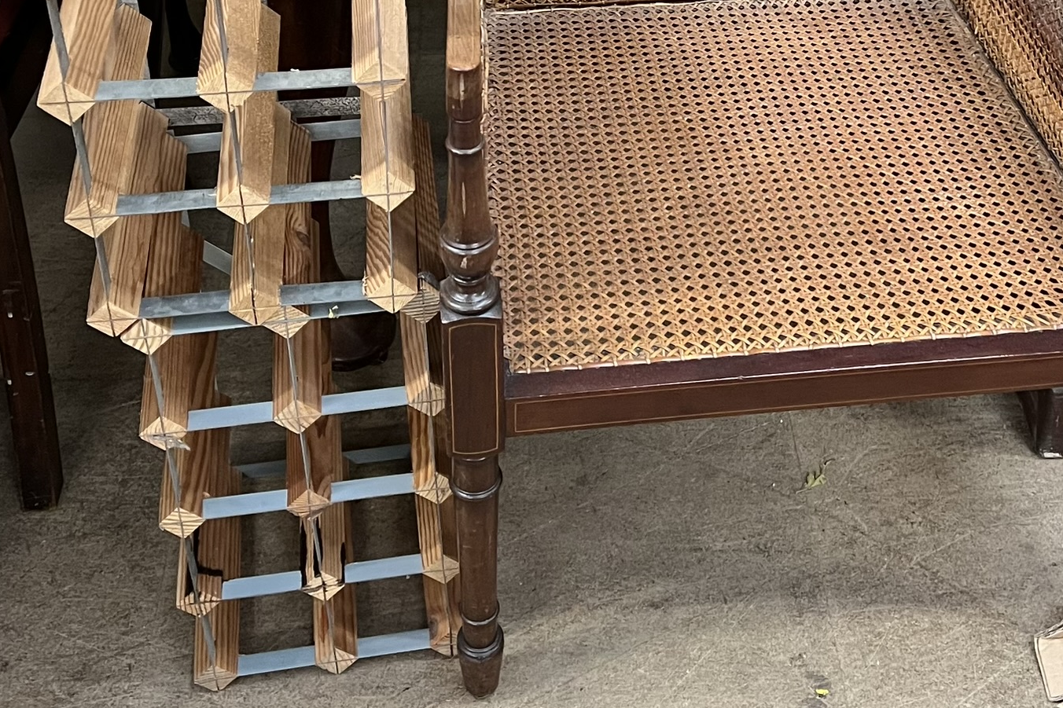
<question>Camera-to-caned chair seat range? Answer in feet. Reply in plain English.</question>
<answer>The distance from the camera to the caned chair seat comes out to 6.1 feet.</answer>
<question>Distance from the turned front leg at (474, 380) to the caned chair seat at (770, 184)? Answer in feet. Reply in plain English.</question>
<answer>A string stretched from the caned chair seat at (770, 184) to the turned front leg at (474, 380) would measure 1.1 feet.</answer>
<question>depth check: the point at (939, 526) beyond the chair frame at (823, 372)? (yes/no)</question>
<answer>yes</answer>
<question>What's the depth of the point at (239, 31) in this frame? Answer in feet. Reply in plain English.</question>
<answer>The point at (239, 31) lies at roughly 5.3 feet from the camera.</answer>
